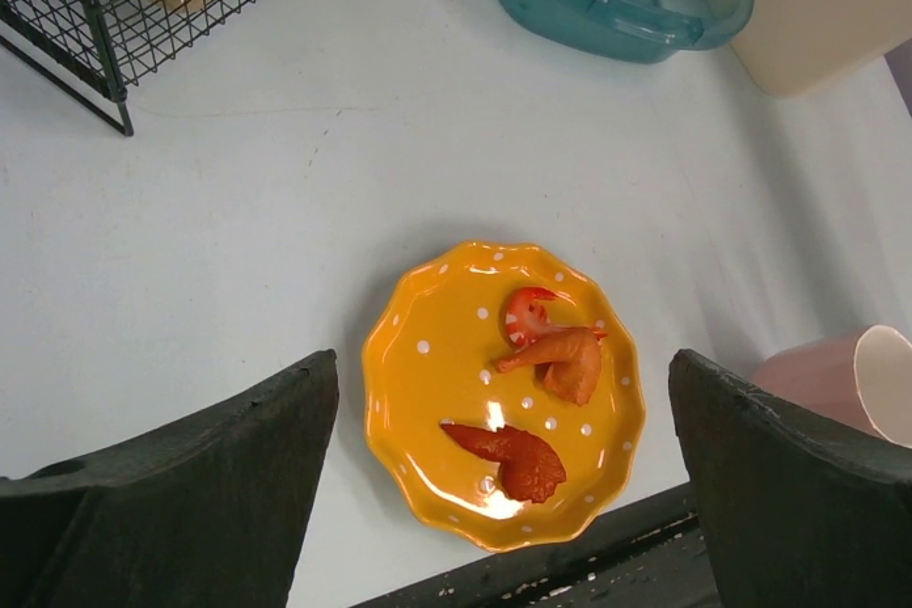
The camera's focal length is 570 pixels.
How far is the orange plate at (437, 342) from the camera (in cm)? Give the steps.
Physical size ≈ 19.3 cm
Edges: (498, 245), (510, 549)
Size in the image = sqrt((510 - 498)^2 + (549 - 245)^2) = 304 px
Distance = focal length * physical size / size in the image = 570 * 19.3 / 304 = 36.2 cm
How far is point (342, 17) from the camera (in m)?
0.412
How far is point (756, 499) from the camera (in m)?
0.097
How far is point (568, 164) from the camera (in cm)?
46.0
